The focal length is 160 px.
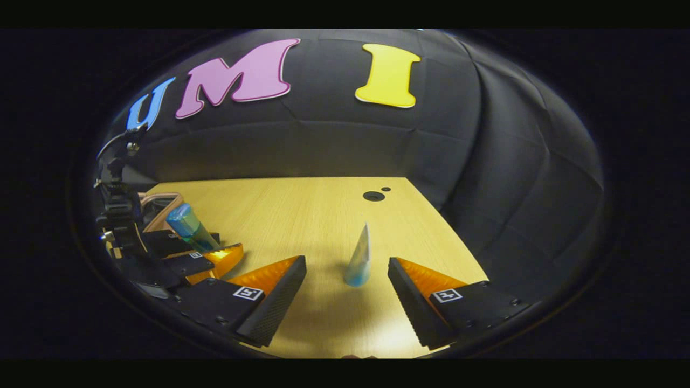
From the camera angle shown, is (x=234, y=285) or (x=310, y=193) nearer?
(x=234, y=285)

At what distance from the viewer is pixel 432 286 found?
84 mm

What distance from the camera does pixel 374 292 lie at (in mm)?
181

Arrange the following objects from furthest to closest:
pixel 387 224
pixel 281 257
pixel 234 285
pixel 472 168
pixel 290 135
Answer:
1. pixel 472 168
2. pixel 290 135
3. pixel 387 224
4. pixel 281 257
5. pixel 234 285

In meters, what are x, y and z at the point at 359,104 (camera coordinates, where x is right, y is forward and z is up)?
(0.036, 0.325, 0.291)

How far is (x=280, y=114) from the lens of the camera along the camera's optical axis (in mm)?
319

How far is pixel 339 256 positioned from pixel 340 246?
0.075ft

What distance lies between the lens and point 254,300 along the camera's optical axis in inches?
2.37

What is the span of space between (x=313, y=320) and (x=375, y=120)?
1.578ft

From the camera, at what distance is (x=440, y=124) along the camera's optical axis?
368mm

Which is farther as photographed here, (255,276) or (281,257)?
(281,257)

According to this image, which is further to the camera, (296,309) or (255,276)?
(296,309)

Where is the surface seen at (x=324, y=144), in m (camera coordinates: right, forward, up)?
(-0.056, 0.412, 0.192)

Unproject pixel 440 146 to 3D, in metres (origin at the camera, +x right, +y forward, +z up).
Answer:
(0.314, 0.433, 0.226)

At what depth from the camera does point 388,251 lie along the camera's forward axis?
0.24m

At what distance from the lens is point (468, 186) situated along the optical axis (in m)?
0.51

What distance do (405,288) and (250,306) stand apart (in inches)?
3.92

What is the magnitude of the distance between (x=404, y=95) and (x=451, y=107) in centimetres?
17.7

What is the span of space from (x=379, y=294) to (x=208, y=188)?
576mm

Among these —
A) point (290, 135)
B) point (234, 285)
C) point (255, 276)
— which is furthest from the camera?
point (290, 135)

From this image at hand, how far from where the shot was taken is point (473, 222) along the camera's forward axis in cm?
51.3

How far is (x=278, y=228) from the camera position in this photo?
0.27 metres

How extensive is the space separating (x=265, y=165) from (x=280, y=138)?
0.11 meters
